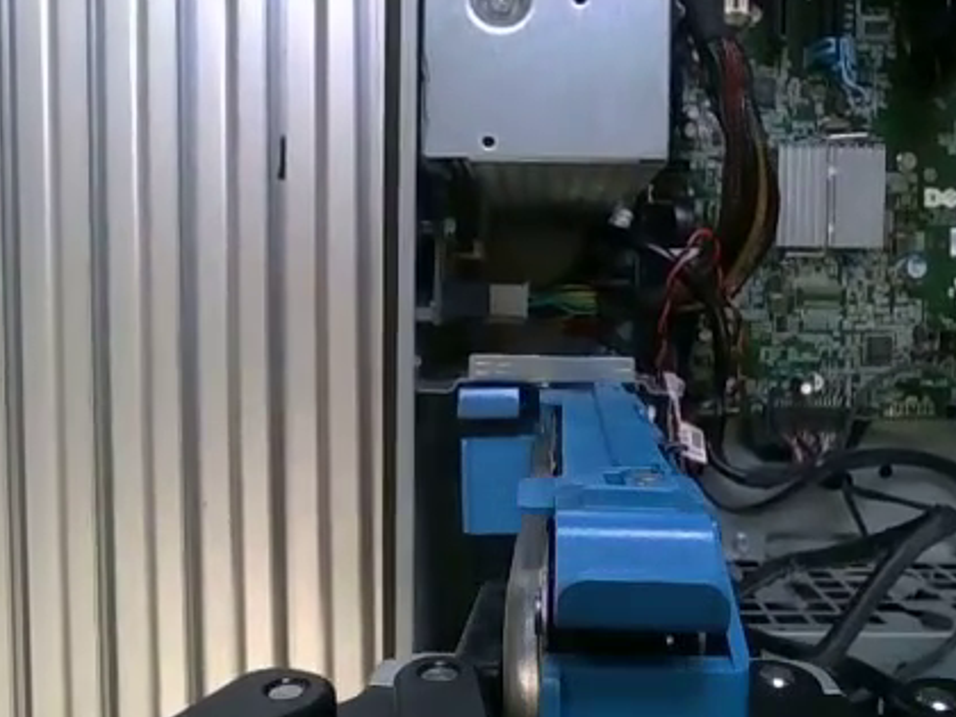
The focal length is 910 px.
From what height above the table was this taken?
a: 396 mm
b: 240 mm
a

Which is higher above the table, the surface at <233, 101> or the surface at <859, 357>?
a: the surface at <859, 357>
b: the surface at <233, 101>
a

